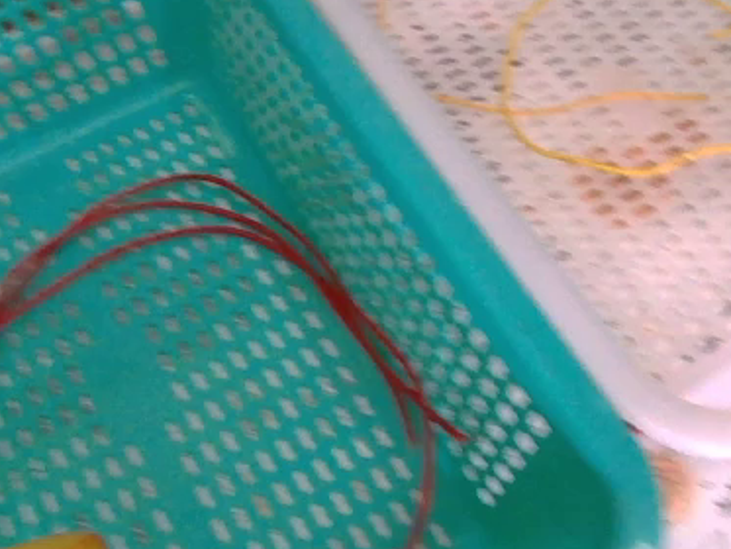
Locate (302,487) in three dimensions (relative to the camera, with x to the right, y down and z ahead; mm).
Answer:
(-24, 84, 304)

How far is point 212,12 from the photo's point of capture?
13.81 inches

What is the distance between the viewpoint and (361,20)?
0.28 metres

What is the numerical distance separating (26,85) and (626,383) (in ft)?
1.02

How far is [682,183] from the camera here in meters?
0.34

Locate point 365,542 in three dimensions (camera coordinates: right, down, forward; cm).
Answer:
(0.0, 10.2, 29.1)

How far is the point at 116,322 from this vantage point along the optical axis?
34.4 centimetres

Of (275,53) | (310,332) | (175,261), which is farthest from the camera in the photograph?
(175,261)

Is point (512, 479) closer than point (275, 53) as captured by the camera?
Yes

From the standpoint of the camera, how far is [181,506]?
30.4 cm

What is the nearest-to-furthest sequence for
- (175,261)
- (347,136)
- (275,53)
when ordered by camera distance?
(347,136), (275,53), (175,261)

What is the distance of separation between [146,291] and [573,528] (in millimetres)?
218

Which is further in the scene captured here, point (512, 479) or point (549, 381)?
point (512, 479)

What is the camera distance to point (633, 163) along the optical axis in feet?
1.15

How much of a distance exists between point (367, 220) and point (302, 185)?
62 millimetres

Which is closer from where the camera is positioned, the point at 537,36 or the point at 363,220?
the point at 363,220

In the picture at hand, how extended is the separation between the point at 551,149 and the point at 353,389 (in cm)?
14.8

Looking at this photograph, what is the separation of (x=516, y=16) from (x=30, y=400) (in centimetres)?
30.0

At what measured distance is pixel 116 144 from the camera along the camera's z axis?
0.39 meters

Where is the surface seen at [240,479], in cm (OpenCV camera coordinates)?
(-4.9, 8.1, 30.7)

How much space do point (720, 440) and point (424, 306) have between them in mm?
105

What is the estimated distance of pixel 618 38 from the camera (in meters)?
0.39

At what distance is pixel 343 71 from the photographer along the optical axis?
10.41 inches
